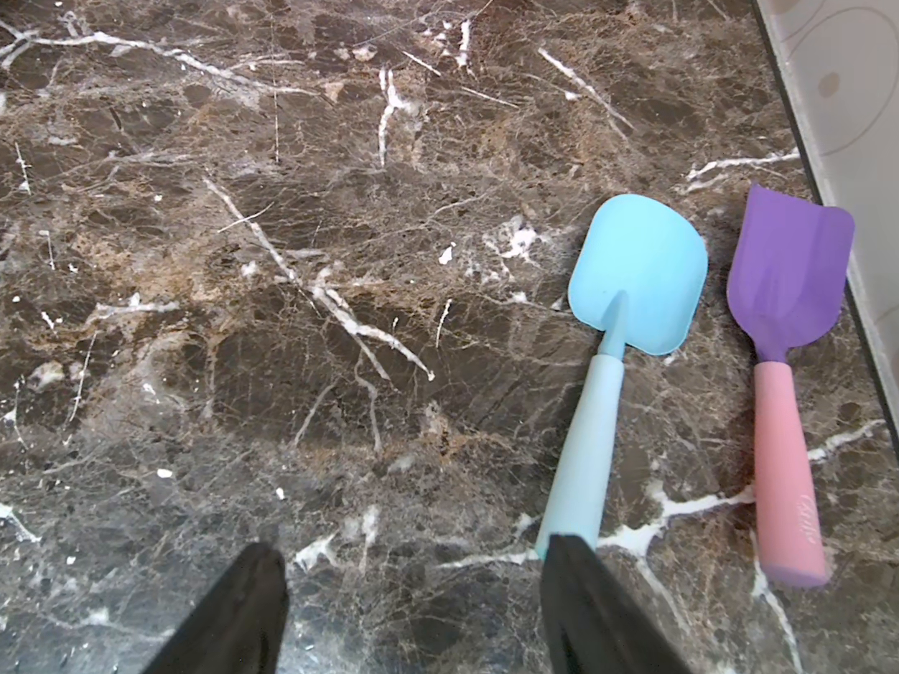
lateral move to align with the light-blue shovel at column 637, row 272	125 millimetres to the right
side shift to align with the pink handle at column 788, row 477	183 millimetres to the right
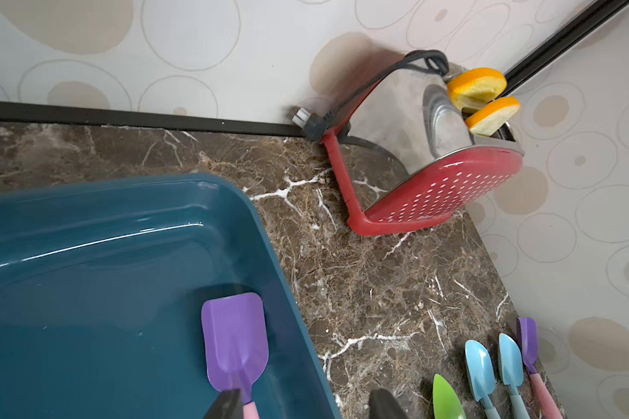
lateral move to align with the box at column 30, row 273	229 millimetres to the left
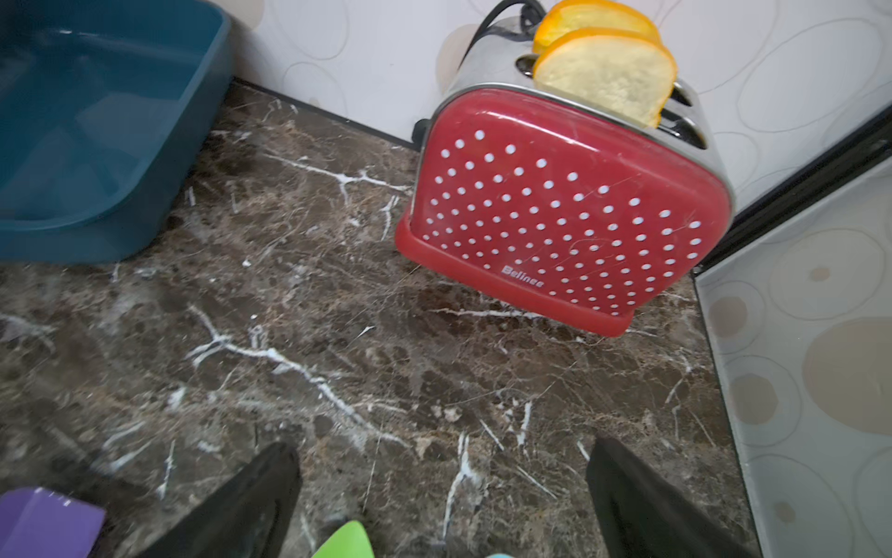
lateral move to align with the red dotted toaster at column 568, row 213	96 millimetres to the right
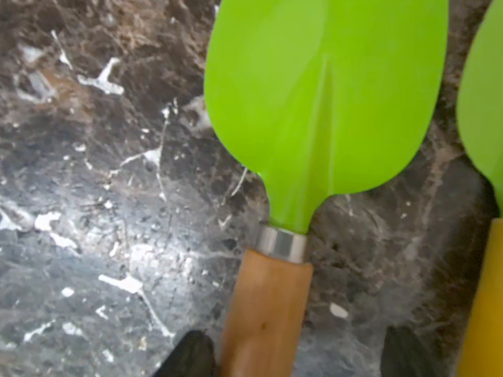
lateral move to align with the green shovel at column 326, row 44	7 millimetres to the right
